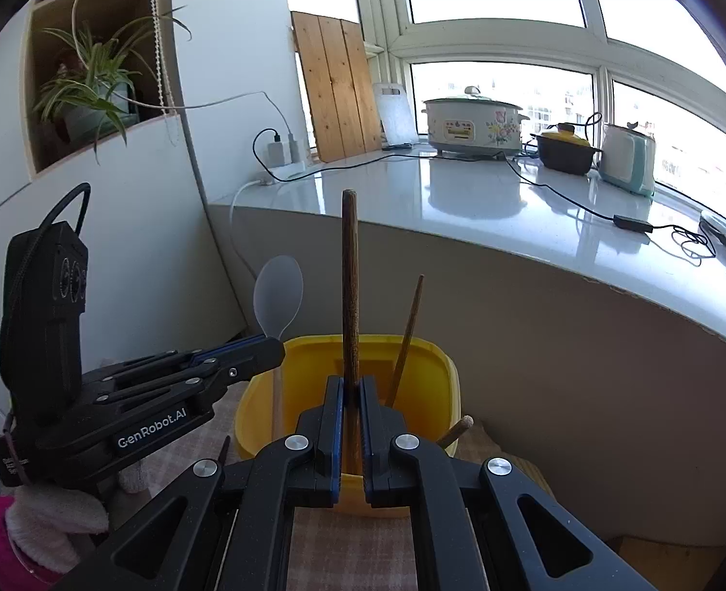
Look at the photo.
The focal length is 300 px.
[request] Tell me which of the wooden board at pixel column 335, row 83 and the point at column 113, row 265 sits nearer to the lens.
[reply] The point at column 113, row 265.
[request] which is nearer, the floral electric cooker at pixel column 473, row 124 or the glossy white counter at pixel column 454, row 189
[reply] The glossy white counter.
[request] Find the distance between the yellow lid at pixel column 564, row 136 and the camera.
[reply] Approx. 49.6 cm.
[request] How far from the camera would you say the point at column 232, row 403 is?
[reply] Approx. 33.2 cm.
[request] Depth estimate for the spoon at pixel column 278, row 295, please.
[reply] Approx. 16.9 cm.
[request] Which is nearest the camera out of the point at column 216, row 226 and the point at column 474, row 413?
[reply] The point at column 474, row 413.
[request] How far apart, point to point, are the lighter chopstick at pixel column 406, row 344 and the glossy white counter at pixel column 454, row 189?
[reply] Approx. 27.4 cm.
